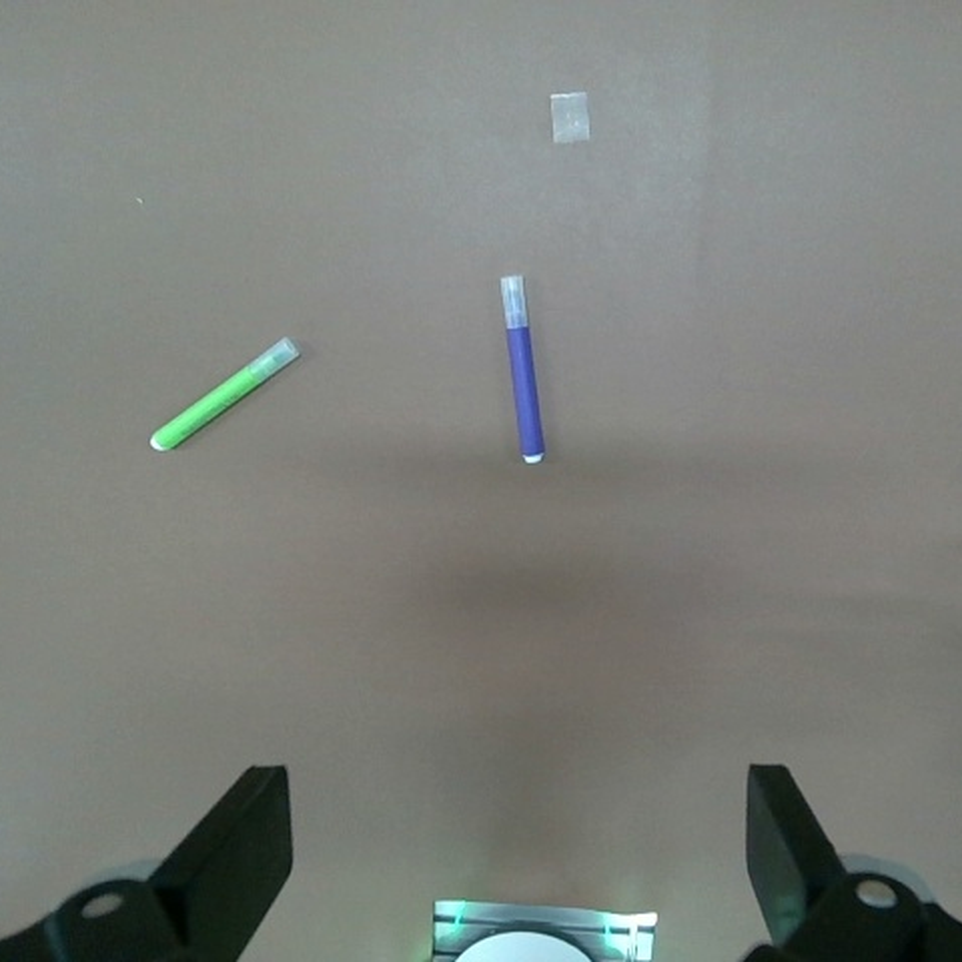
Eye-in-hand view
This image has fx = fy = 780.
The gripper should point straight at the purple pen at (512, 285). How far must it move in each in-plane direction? Shift 0.030 meters left and 0.169 meters up.
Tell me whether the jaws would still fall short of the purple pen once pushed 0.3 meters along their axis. yes
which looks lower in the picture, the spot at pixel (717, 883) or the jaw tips In the picture, the spot at pixel (717, 883) appears lower than the jaw tips.
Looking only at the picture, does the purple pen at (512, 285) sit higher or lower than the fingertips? The purple pen at (512, 285) is higher in the picture.
